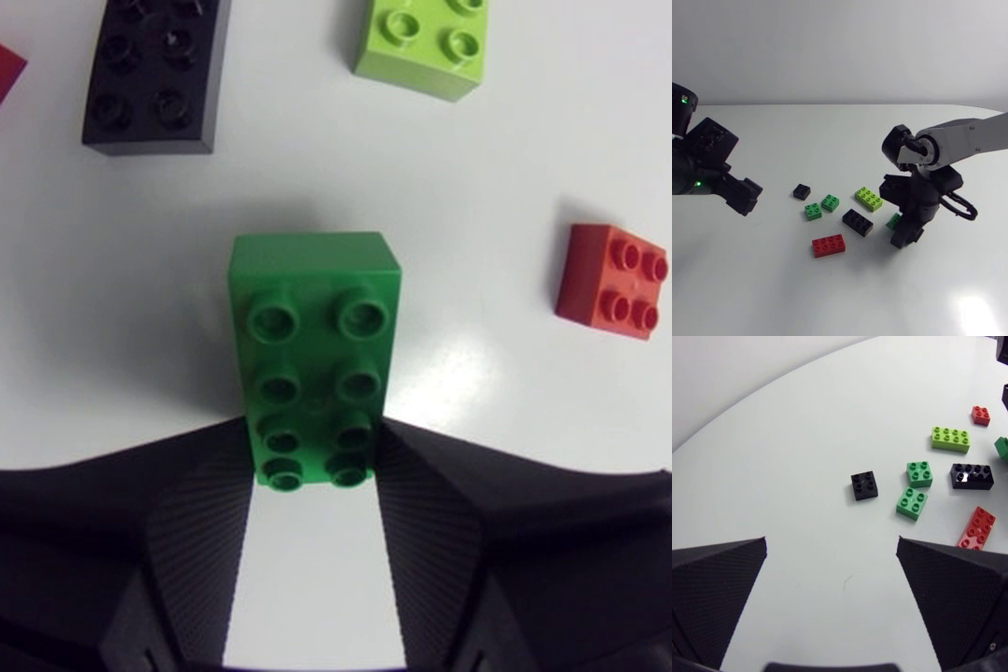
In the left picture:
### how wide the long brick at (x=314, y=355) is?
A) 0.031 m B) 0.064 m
A

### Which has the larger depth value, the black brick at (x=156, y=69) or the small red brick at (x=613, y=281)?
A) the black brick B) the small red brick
B

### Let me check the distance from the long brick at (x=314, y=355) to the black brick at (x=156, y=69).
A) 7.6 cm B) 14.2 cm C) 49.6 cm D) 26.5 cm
A

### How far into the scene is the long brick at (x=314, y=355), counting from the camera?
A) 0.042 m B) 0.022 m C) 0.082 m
C

